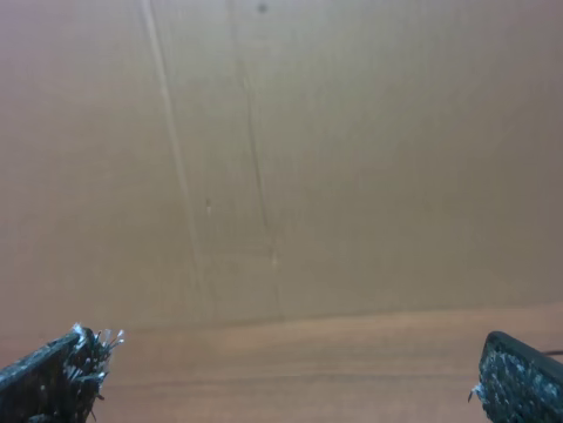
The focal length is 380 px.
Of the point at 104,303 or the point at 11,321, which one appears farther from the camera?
the point at 11,321

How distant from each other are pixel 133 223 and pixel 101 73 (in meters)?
0.27

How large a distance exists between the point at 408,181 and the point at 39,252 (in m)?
0.72

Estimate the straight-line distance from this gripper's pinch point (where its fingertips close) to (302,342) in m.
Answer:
0.54

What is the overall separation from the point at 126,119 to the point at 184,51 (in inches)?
6.24

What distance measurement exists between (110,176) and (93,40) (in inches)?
9.09

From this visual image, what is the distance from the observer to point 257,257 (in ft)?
2.22

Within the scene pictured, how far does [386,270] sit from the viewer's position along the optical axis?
2.067 feet

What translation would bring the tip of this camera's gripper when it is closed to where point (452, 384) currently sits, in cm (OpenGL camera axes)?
(20.4, -17.6, -35.7)

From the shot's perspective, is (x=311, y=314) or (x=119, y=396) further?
(x=311, y=314)

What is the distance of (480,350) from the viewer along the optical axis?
0.50 m

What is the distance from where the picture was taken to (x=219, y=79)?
61.7 cm

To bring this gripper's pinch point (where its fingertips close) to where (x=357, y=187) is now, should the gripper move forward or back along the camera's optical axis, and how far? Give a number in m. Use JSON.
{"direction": "forward", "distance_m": 0.515}

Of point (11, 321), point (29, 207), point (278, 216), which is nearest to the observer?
point (278, 216)

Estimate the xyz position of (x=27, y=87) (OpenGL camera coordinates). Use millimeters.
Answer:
(-455, 222, -695)

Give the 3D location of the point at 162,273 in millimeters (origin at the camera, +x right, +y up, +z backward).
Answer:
(-222, -116, -723)

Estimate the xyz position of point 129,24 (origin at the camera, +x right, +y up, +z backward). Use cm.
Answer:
(-24.8, 30.6, -62.7)

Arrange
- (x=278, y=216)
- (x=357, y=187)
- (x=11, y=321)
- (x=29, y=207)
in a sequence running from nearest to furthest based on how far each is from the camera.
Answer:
(x=357, y=187) < (x=278, y=216) < (x=29, y=207) < (x=11, y=321)

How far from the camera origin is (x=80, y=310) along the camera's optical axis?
784 mm

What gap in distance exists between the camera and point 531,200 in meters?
0.56

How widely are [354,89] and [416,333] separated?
1.256 ft

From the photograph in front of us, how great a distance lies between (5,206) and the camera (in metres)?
0.77

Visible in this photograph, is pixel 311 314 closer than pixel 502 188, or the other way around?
pixel 502 188

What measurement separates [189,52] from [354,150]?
1.018ft

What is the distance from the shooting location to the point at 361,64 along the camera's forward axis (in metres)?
0.56

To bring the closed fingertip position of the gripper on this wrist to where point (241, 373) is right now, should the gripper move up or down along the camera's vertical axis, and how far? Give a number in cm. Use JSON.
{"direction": "down", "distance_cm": 20.2}

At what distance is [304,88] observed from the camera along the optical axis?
0.59m
